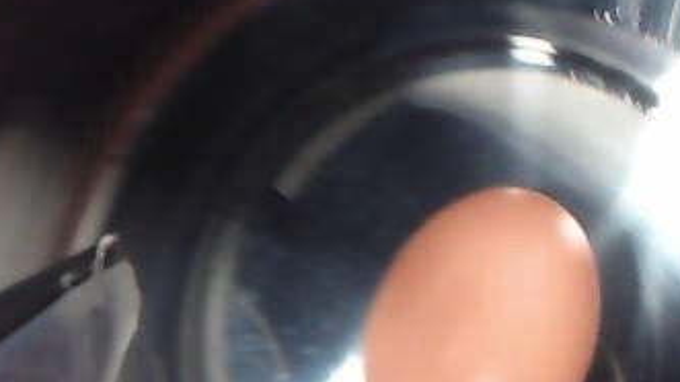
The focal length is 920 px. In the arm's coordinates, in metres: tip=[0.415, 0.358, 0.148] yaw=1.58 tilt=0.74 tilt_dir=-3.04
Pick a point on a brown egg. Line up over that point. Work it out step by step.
Brown egg: at (479, 329)
Going straight down, the gripper lands at: (472, 300)
Error right in the picture ≈ 0.001 m
Error up in the picture ≈ -0.005 m
Picture right, in the arm's axes = (cos(yaw), sin(yaw)) = (cos(1.58), sin(1.58)) = (-0.009, 1.000)
Picture up, in the arm's axes = (-sin(yaw), cos(yaw)) = (-1.000, -0.009)
Move = error right × picture right + error up × picture up = 0.001 × (-0.009, 1.000) + (-0.005) × (-1.000, -0.009) = (0.005, 0.001) m
Goal = tip + move = (0.415, 0.358) + (0.005, 0.001) = (0.420, 0.359) m
Distance to move = √(0.005² + 0.001²) = 0.005 m
Lined up before moving (within 0.02 m)? 0.005 < 0.02, so yes
